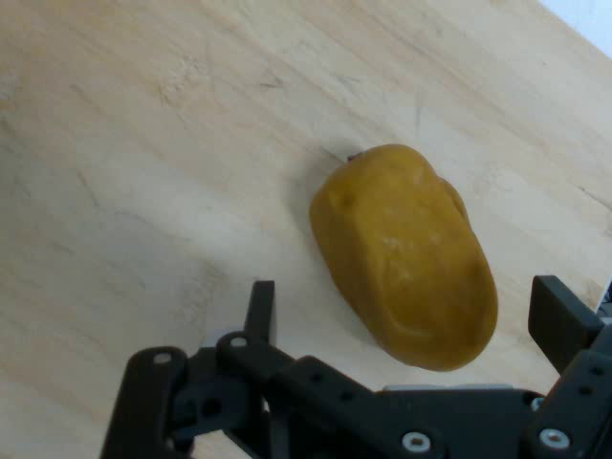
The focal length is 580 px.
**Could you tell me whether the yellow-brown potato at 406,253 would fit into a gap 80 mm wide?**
yes

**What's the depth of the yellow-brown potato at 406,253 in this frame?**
~210 mm

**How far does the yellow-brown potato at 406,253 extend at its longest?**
~90 mm

